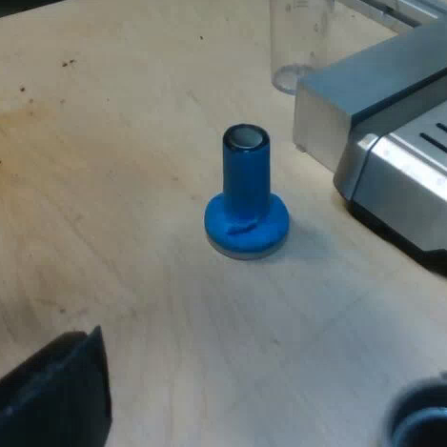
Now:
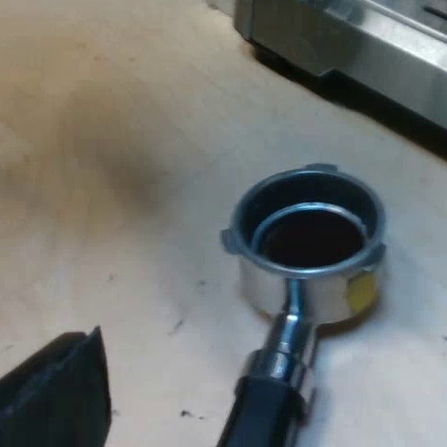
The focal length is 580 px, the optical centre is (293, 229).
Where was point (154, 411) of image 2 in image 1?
out of view
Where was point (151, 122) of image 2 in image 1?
[254, 278]
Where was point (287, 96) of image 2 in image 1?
[385, 260]
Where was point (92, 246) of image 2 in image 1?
[210, 425]
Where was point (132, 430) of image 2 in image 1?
out of view
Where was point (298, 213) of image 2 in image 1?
[433, 421]
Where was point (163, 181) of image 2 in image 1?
[273, 350]
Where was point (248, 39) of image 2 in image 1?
[349, 199]
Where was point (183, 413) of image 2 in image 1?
out of view
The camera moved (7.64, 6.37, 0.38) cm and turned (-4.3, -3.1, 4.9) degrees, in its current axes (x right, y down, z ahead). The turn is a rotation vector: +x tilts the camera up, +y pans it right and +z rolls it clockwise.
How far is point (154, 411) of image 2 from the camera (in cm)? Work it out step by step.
Same point in image 1: out of view, so can't triangulate
Depth by eye ≈ 21.8 cm
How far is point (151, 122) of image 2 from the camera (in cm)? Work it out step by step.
Same point in image 1: (254, 278)
Lens distortion: small
Without the rotation = (254, 278) rotated by (4.3, 3.1, -4.9) degrees = (288, 236)
Disparity in x = 288 - 151 = 137 px
Pixels from centre = 288 - 293 = -5 px
Depth = (focal length * move right - pixels from centre * move ahead) / disparity = (580 * 7.64 - (-5) * 0.38) / 137 = (4431.2 - (-1.9)) / 137 = 4433.1 / 137 = 32.4 cm
